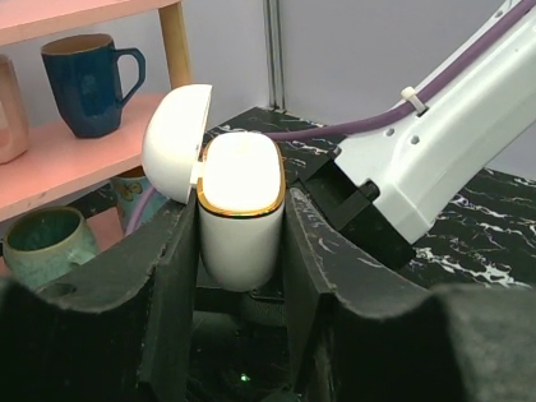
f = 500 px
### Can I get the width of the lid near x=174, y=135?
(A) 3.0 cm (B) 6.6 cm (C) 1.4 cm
C

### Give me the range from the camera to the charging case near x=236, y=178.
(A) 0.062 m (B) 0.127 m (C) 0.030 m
B

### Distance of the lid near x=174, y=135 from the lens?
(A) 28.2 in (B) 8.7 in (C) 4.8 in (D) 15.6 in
C

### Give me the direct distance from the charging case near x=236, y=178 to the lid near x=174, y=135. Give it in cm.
1.9 cm

